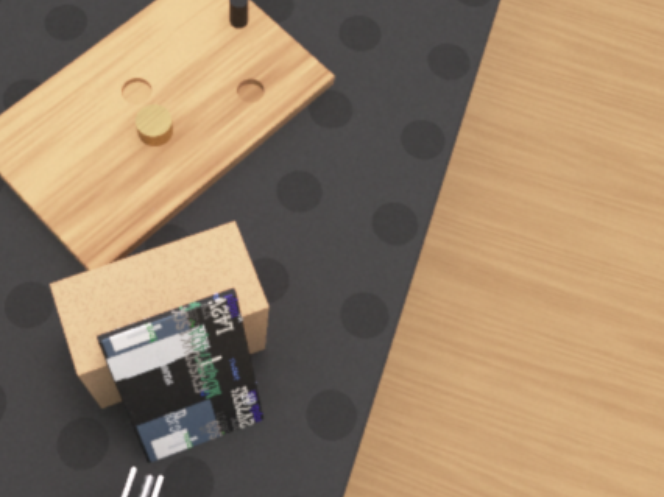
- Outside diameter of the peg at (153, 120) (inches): 0.8
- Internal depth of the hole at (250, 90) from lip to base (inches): 0.2
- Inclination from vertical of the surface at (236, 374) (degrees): 23
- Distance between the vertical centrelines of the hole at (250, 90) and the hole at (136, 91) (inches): 2.5
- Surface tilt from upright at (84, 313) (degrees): 90
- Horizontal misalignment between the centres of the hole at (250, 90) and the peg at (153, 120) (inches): 2.3
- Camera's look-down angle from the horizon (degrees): 69
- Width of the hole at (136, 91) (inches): 0.7
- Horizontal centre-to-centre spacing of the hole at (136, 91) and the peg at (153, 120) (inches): 1.1
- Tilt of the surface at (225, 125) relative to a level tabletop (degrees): 0
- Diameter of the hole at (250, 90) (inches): 0.6
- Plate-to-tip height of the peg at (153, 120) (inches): 0.5
